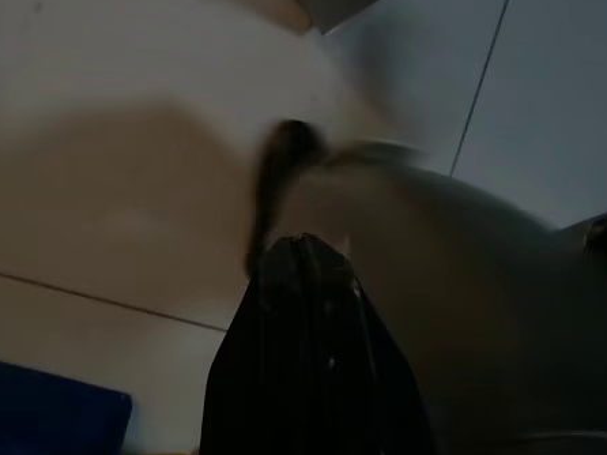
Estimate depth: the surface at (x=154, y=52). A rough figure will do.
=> 56 centimetres
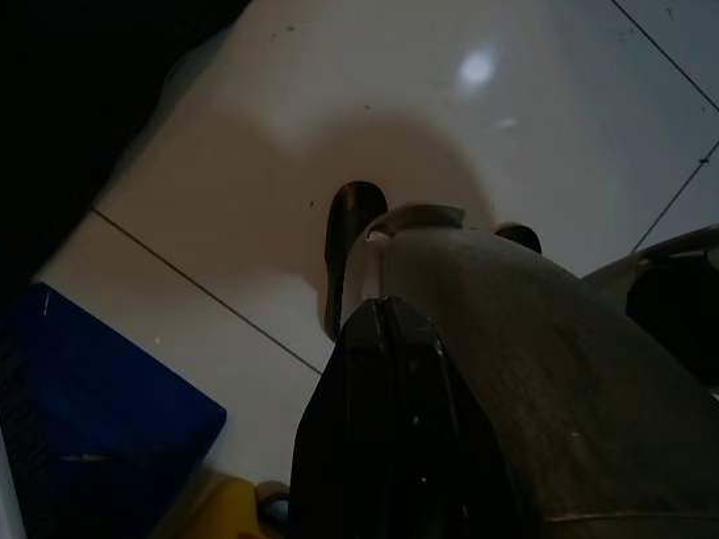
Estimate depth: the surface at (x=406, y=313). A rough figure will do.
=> 10 centimetres
